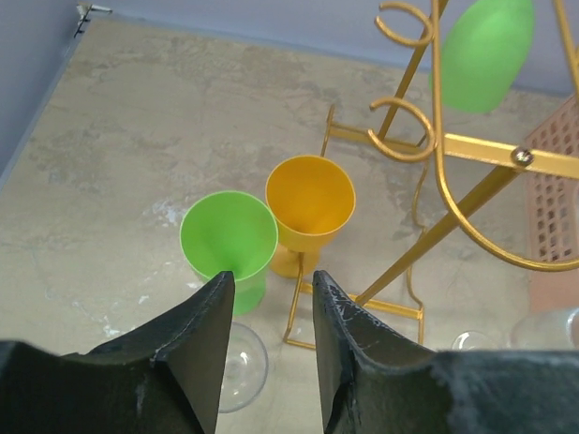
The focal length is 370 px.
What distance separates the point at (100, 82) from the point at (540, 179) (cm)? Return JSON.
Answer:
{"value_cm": 69.1}
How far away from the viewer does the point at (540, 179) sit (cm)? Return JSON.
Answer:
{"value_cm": 53.8}
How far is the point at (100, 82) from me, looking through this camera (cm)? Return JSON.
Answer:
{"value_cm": 57.1}
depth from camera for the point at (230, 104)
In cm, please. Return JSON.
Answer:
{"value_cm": 57.9}
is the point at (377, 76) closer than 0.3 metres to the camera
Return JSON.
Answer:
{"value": false}
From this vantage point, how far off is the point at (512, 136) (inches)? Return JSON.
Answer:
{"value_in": 24.2}
